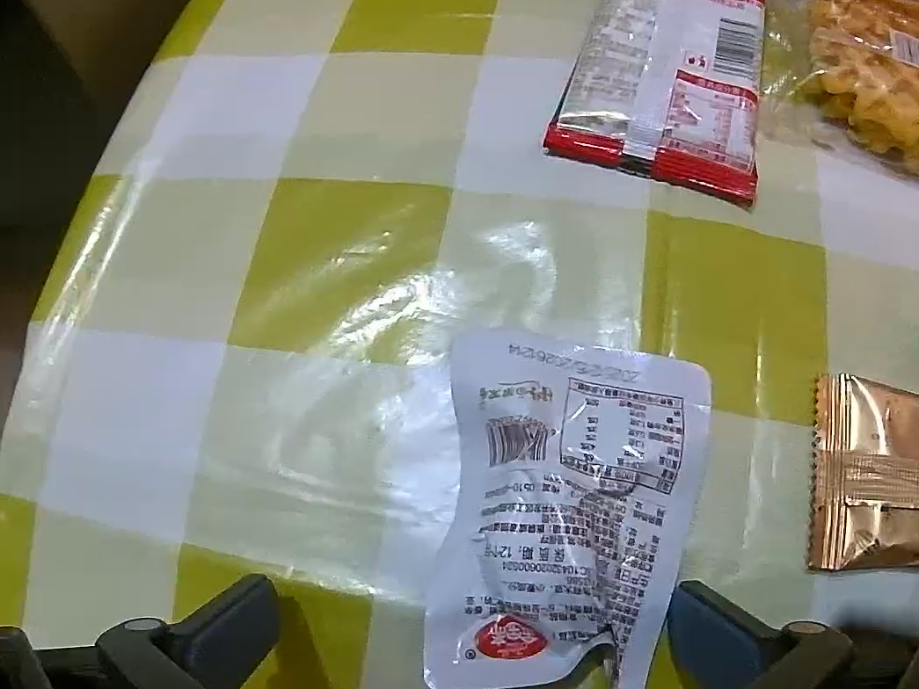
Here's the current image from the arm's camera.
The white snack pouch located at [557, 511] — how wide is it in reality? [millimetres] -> about 55 millimetres
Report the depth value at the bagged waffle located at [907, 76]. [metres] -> about 0.152 metres
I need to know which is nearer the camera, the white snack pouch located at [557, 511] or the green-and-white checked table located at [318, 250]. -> the white snack pouch
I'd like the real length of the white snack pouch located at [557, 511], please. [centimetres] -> about 8.4 centimetres
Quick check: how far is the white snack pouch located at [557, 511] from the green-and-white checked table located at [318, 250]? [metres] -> about 0.097 metres
